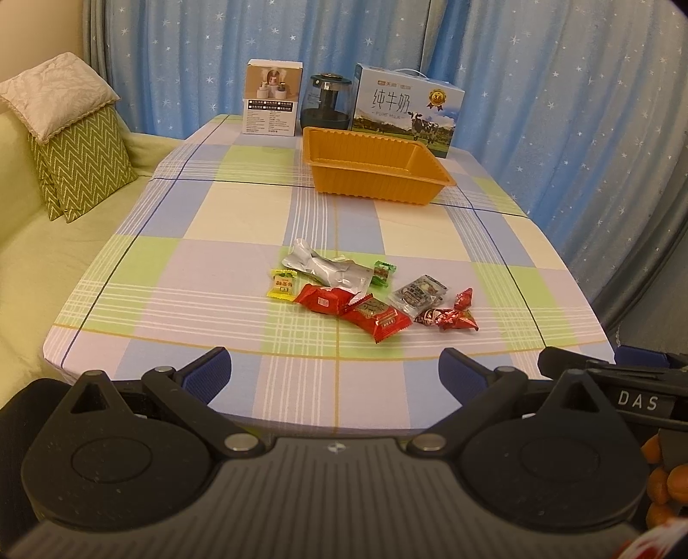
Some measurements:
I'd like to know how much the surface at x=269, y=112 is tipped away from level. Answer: ~88°.
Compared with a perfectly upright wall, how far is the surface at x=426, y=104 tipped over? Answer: ~3°.
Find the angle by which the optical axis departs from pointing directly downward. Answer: ~46°.
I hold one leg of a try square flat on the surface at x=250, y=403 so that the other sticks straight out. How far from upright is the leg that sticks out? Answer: ~0°.
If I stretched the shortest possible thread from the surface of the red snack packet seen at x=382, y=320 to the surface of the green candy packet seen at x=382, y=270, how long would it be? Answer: ~4.2 centimeters.
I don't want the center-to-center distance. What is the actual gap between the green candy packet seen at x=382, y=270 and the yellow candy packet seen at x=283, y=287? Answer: ~9.8 centimeters.
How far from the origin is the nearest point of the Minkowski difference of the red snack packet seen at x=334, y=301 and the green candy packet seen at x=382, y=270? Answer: ~5.2 centimeters.
